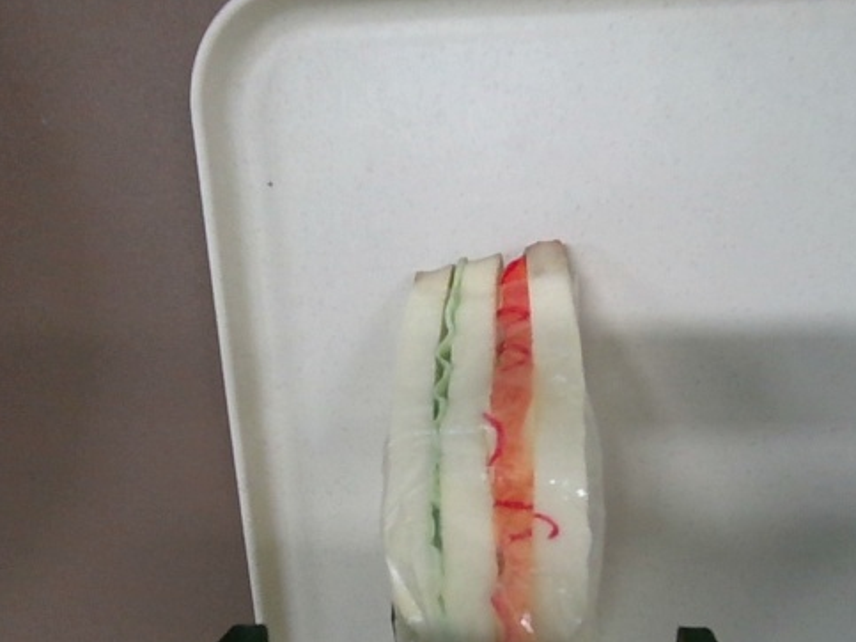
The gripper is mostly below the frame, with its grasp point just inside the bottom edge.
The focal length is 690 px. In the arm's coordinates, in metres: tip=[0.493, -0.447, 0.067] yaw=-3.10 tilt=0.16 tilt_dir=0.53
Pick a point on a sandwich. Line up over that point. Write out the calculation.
Sandwich: at (495, 548)
Going straight down, the gripper lands at: (478, 635)
Gap right in the picture: about 0.005 m
Gap up in the picture: about 0.024 m
Picture right, in the arm's axes = (cos(yaw), sin(yaw)) = (cos(-3.10), sin(-3.10)) = (-0.999, -0.042)
Picture up, in the arm's axes = (-sin(yaw), cos(yaw)) = (0.042, -0.999)
Move = gap right * picture right + gap up * picture up = 0.005 * (-0.999, -0.042) + 0.024 * (0.042, -0.999) = (-0.004, -0.024) m
Target = tip + move = (0.493, -0.447) + (-0.004, -0.024) = (0.489, -0.471) m
Length of the move = sqrt((-0.004)^2 + (-0.024)^2) = 0.024 m
Lined up before moving (within 0.02 m)? 0.024 >= 0.02, so no
